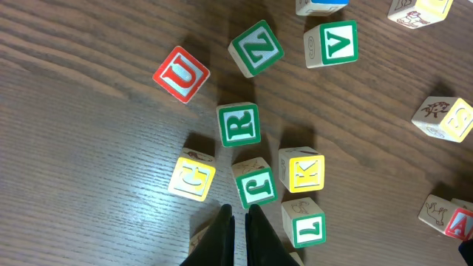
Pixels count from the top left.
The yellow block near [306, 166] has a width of 3 centimeters.
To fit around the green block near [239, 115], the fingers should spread 3 centimeters.
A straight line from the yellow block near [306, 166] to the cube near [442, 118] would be 13 centimeters long.
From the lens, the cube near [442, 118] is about 21 centimeters away.
